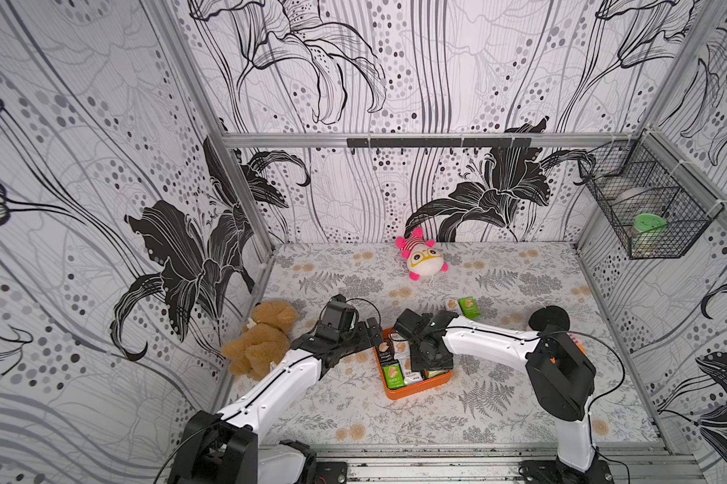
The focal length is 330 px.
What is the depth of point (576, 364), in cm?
52.0
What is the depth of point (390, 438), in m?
0.813
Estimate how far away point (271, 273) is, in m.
1.164
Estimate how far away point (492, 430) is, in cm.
82.4
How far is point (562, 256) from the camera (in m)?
1.207
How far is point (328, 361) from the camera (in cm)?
61.0
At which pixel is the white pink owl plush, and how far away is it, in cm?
(422, 259), 109.8 cm
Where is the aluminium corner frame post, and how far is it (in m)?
(233, 171), 0.995 m
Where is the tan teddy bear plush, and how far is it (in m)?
(271, 319), 0.930 m
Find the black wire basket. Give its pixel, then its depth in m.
(655, 207), 0.825 m
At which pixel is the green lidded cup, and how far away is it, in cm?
(647, 230), 73.4 cm
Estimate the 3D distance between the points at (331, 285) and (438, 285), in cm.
36.7
